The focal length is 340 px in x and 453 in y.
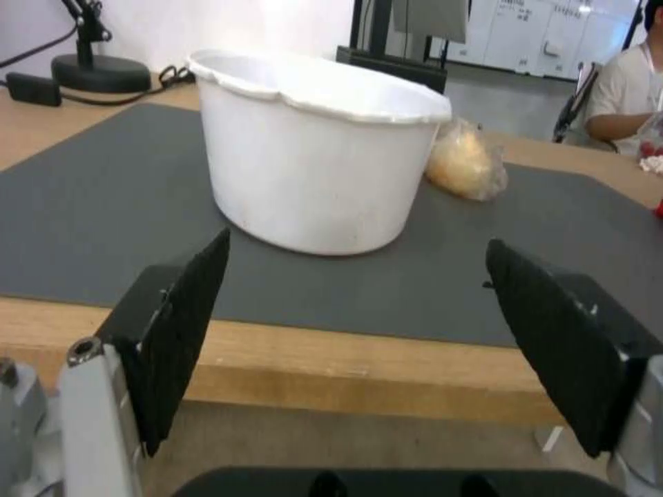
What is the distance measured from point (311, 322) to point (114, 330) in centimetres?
13.5

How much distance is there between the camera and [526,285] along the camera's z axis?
0.11m

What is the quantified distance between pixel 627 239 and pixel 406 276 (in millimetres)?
309

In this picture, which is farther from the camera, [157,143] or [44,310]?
[157,143]

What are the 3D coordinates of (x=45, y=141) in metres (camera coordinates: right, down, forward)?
(-0.299, -0.087, 0.348)

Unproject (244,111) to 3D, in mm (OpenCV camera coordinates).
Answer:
(-55, -68, 216)

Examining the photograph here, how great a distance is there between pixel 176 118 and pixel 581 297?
501mm

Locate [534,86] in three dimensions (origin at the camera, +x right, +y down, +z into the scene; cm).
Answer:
(179.6, -108.9, 293.1)

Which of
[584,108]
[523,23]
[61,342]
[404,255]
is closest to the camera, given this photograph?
[61,342]

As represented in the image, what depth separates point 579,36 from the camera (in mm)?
2663

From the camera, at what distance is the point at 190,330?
100 mm

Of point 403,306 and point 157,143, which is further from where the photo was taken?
point 157,143

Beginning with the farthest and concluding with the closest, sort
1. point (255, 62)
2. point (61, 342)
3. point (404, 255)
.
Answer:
1. point (255, 62)
2. point (404, 255)
3. point (61, 342)

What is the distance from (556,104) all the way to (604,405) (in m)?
3.67

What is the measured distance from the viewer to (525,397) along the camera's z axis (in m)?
0.20

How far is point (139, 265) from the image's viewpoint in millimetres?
217

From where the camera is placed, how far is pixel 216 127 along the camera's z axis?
0.24 m

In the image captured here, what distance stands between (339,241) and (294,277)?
4.1 cm

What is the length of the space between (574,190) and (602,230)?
13.2 centimetres

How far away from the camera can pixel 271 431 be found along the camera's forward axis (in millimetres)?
1044

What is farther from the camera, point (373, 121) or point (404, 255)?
point (404, 255)

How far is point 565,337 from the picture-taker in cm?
9.1

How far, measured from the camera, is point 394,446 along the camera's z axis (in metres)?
1.06
